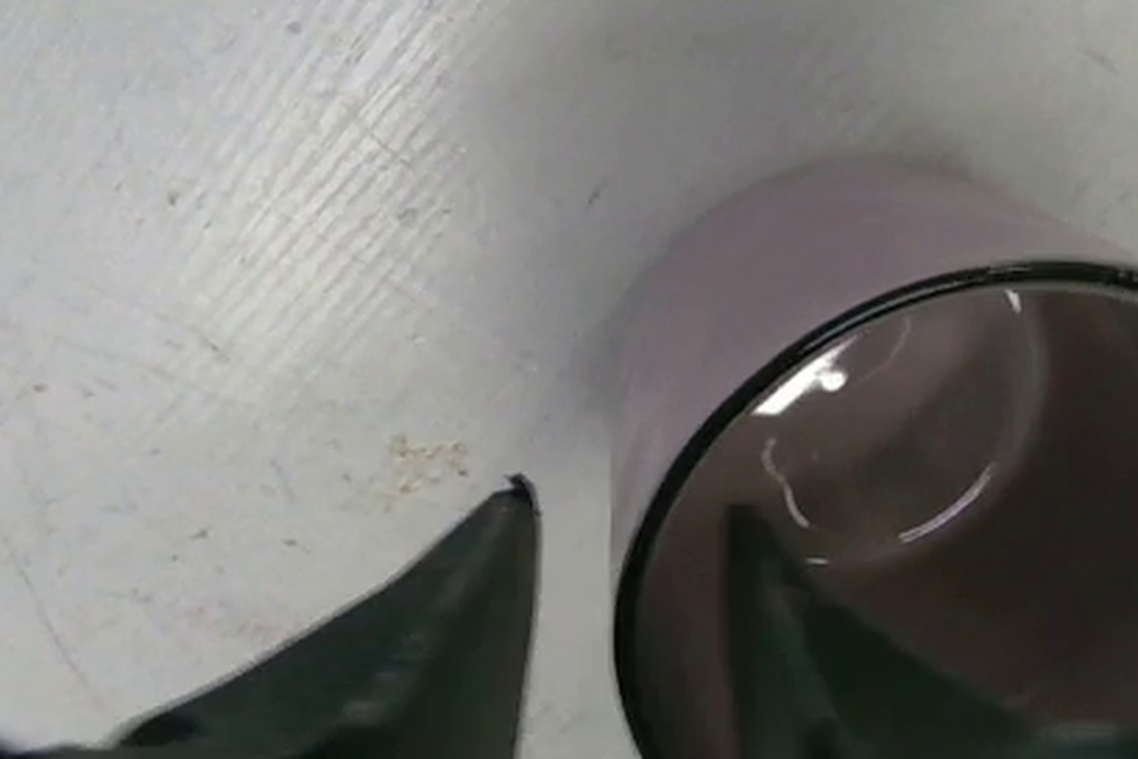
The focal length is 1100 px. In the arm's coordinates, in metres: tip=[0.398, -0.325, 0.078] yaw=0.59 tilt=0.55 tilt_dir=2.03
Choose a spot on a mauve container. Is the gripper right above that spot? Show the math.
Mauve container: pixel (1030, 450)
Spot straight below the gripper: (624, 521)
Error right in the picture ≈ 0.076 m
Error up in the picture ≈ -0.011 m, after correcting for the viewing angle (in raw pixels, the point is above the landing spot)
Picture right, in the arm's axes = (cos(yaw), sin(yaw)) = (cos(0.59), sin(0.59)) = (0.831, 0.556)
Picture up, in the arm's axes = (-sin(yaw), cos(yaw)) = (-0.556, 0.831)
Move = error right × picture right + error up × picture up = 0.076 × (0.831, 0.556) + (-0.011) × (-0.556, 0.831) = (0.069, 0.033) m
Goal = tip + move = (0.398, -0.325) + (0.069, 0.033) = (0.467, -0.292) m
Length of the move = √(0.069² + 0.033²) = 0.076 m
Lined up (within 0.02 m)? 0.076 ≥ 0.02, so no
